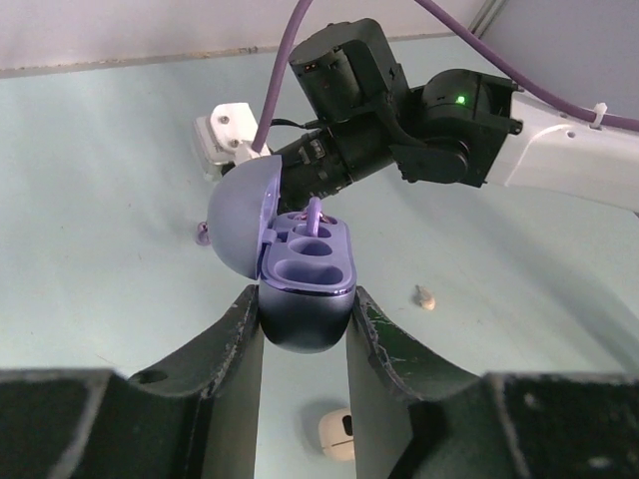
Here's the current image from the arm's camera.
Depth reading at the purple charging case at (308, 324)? ~106 millimetres
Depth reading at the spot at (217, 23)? ~637 millimetres
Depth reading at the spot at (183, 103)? ~585 millimetres
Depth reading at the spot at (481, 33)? ~966 millimetres
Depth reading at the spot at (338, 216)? ~565 millimetres
